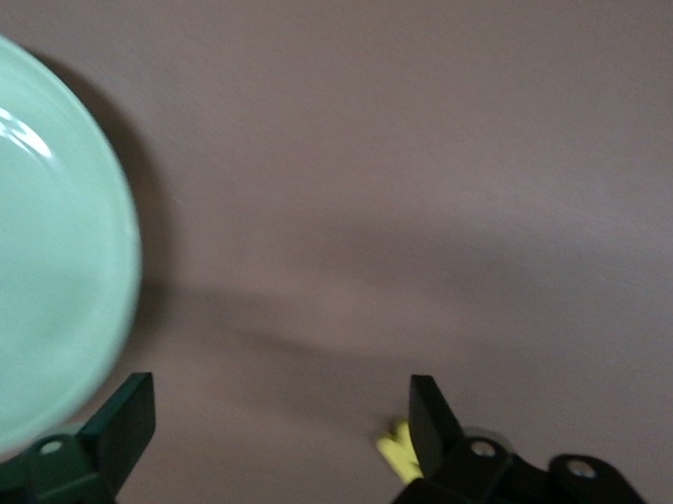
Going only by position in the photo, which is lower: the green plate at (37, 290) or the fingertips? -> the fingertips
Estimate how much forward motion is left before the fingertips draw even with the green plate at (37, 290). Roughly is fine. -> 0.05 metres
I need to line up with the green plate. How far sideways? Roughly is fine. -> left: 0.12 metres
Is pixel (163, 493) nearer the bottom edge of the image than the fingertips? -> yes
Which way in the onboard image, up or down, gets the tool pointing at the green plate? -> up
